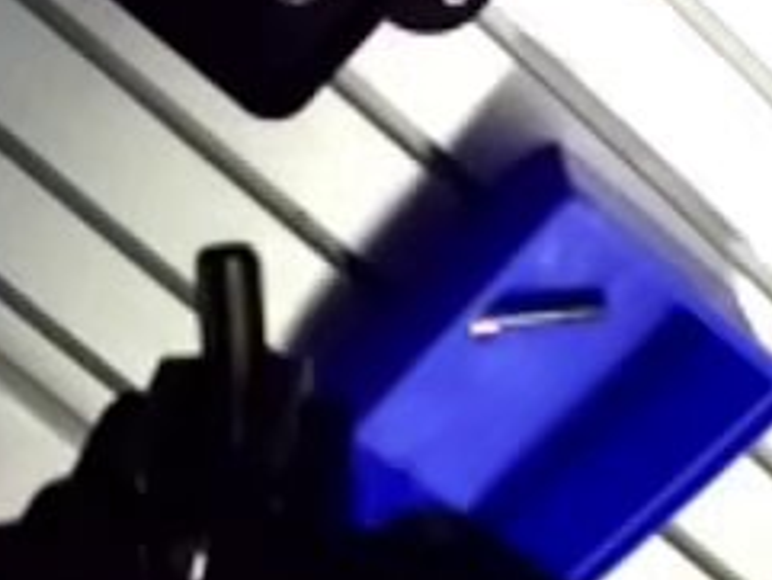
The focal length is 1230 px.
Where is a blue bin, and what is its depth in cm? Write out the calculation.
Position in the image: (626, 402)
Opposite edges: (405, 261), (656, 531)
Apparent size = sqrt((656 - 405)**2 + (531 - 261)**2) = 369 px
True size ~ 13.1 cm
Depth = focal length * true size / apparent size = 1230 * 13.1 / 369 = 43.7 cm
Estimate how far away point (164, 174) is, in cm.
43.1
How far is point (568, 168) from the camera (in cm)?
39.2
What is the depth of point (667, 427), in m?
0.42
